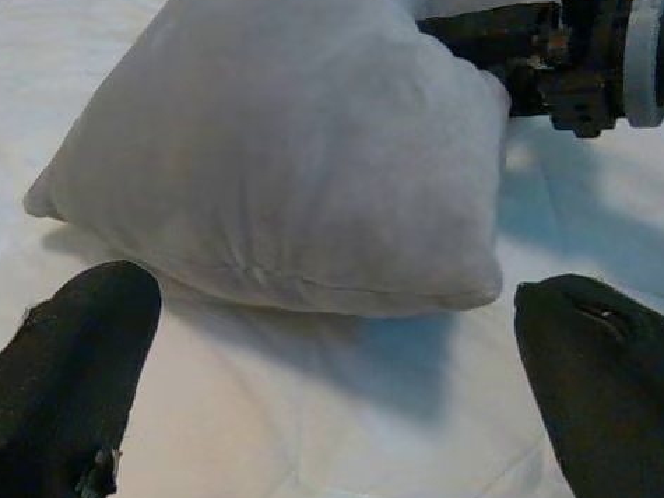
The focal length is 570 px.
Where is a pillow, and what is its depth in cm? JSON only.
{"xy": [288, 150], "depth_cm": 20.8}
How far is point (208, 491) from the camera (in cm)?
24.6
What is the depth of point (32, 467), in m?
0.06
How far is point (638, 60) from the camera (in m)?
0.22
